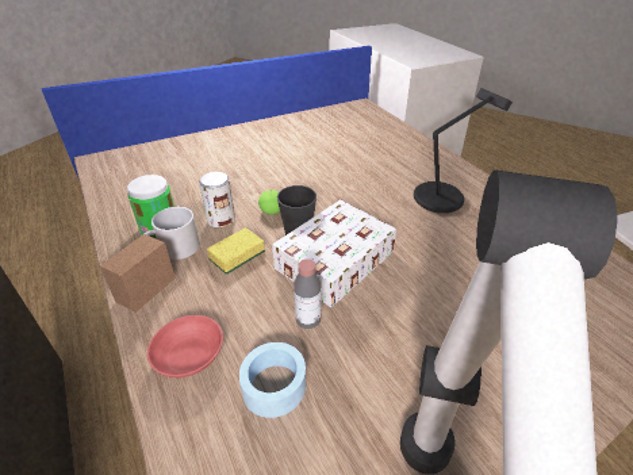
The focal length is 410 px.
The camera's distance to the surface at (453,188) is greater than its distance to the bottle at (307,295) by 383 millimetres.
The box at (138,272) is at a depth of 804 millimetres.
The z-distance from the camera to the mug at (176,238) is 908 millimetres.
The z-distance from the camera to the sponge at (236,251) is 912 millimetres.
The depth of the surface at (245,148) minus the depth of the surface at (549,223) comes out to 1111 millimetres.
Looking through the camera, the surface at (207,333) is about 781 millimetres away.
From the viewpoint of this photo, the surface at (11,379) is 1178 millimetres away.
